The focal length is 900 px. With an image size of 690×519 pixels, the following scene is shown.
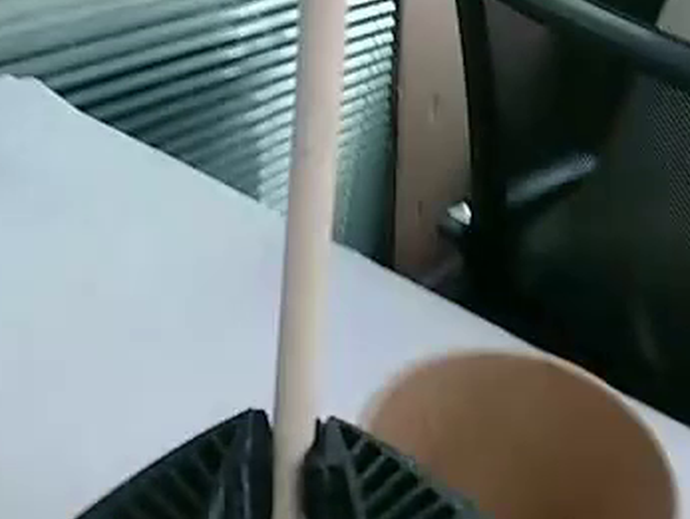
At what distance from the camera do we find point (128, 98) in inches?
37.78

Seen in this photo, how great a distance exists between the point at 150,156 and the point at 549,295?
350mm

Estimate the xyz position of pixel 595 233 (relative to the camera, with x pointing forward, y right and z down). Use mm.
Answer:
(712, 195, -20)

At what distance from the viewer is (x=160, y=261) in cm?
57.8

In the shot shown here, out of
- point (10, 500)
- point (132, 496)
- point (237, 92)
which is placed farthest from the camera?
point (237, 92)

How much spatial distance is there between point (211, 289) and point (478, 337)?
0.551 feet

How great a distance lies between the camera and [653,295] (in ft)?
2.30

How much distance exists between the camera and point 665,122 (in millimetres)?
633

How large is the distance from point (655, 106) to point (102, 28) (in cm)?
55.1

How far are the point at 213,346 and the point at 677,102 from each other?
352 millimetres

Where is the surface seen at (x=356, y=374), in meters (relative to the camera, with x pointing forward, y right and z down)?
(0.513, 0.007, 0.066)

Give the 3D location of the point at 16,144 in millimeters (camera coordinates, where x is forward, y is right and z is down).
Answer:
(682, -250, -88)

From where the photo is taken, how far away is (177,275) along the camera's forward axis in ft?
1.86

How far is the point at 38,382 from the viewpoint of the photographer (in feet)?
1.56

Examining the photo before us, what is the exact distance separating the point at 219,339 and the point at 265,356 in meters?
0.03

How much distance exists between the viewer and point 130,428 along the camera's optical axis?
0.46 m

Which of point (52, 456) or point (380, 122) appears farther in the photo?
point (380, 122)

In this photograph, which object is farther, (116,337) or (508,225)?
(508,225)

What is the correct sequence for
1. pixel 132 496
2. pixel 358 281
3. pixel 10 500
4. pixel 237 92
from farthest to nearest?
pixel 237 92 > pixel 358 281 > pixel 10 500 > pixel 132 496

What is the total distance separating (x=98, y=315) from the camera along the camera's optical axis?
525 mm

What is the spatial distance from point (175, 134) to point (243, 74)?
0.12m

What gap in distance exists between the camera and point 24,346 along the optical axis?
0.50 m

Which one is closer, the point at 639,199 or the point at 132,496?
the point at 132,496
